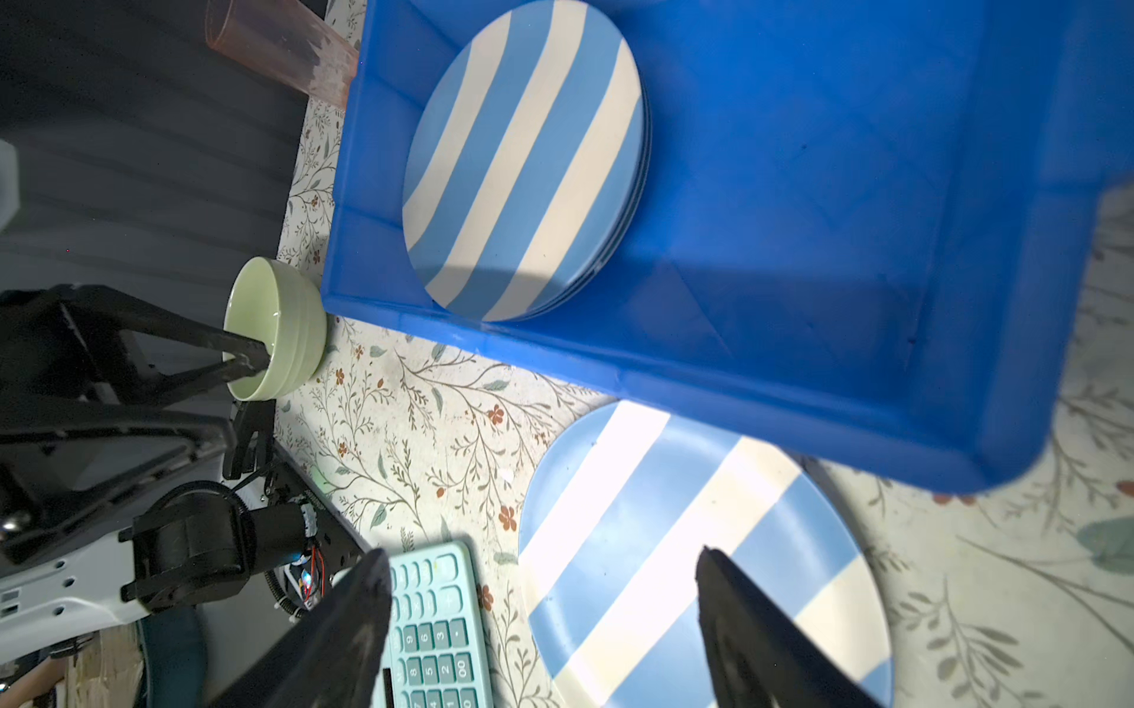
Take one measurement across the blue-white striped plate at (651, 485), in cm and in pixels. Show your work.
Physical span ≈ 19.7 cm
Opposite edges: (519, 556), (860, 552)
Apparent span = √((860 - 519)² + (556 - 552)²) = 341 px
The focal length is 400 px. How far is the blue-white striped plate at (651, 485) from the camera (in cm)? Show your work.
Depth = focal length × physical span / apparent span = 400 × 19.7 / 341 = 23.1 cm
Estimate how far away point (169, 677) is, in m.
0.572
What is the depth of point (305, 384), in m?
0.513
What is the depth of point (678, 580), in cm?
22.8
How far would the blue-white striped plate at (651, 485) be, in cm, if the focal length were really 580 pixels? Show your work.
Depth = focal length × physical span / apparent span = 580 × 19.7 / 341 = 33.5 cm
